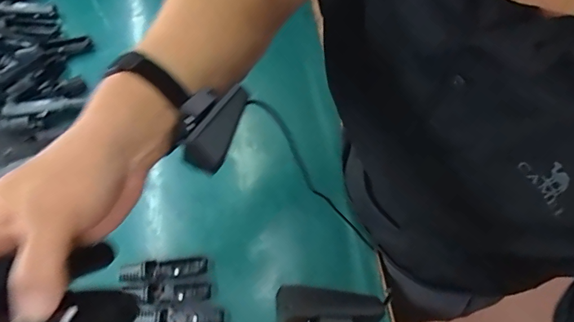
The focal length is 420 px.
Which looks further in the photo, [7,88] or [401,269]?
[7,88]

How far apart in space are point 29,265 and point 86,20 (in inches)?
28.53

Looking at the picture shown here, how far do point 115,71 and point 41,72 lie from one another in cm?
51.7

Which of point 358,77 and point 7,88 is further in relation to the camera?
point 7,88

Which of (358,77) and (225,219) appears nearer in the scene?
(358,77)

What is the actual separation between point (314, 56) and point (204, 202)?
1.058ft

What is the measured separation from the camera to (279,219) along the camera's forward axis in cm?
68.3

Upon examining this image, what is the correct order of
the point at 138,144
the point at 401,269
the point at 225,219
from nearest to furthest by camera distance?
the point at 138,144 < the point at 401,269 < the point at 225,219

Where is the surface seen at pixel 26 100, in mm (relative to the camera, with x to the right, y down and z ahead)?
(-411, -96, 657)

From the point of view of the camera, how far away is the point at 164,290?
0.589 meters

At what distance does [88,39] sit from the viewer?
762 mm

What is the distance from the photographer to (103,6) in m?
0.837

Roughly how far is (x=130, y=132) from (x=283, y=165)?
17.09 inches

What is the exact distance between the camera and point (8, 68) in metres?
0.678

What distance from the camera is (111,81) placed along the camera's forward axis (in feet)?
0.926

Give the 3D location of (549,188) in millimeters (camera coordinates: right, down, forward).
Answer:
(150, 16, 238)

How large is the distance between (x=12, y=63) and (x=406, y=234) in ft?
2.218

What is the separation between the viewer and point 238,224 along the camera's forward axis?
2.166 ft

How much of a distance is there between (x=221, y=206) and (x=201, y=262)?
9.5 centimetres

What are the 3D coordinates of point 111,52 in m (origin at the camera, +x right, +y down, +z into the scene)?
(-0.335, -0.209, 0.797)

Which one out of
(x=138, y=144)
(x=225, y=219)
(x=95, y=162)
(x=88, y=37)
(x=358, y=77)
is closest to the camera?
(x=95, y=162)

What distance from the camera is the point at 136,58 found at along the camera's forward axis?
0.294m

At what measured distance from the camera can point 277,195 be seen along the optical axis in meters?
0.688
